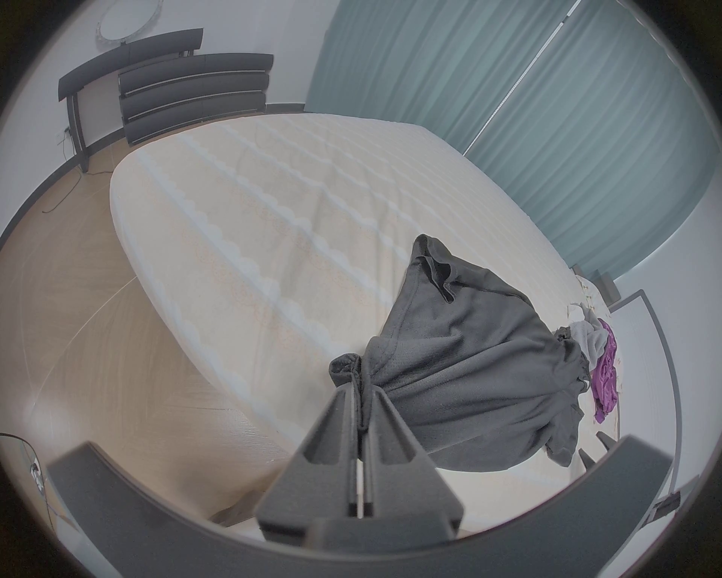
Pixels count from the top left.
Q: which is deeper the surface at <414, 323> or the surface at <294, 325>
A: surface at <414, 323>
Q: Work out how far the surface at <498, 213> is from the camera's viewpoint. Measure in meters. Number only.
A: 0.574
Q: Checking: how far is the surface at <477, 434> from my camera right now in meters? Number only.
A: 0.143
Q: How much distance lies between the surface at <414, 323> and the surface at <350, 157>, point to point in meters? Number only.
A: 0.337
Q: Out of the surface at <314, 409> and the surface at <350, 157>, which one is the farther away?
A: surface at <350, 157>
